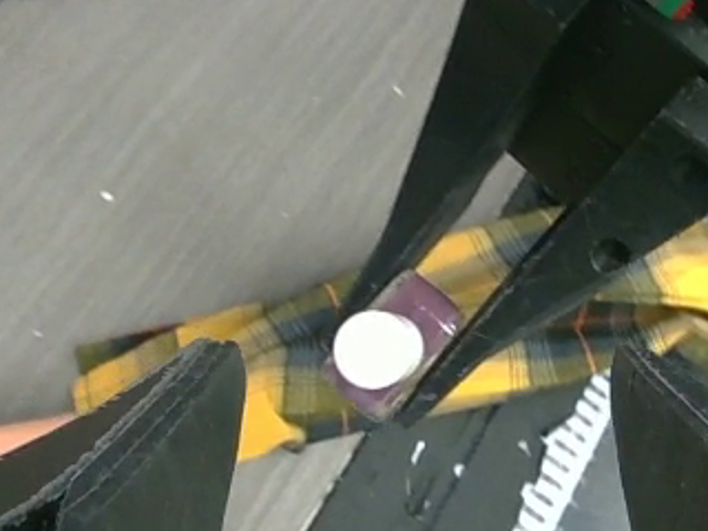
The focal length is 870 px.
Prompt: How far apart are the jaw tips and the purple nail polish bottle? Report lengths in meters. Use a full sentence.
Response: The distance from the fingertips to the purple nail polish bottle is 0.026 meters.

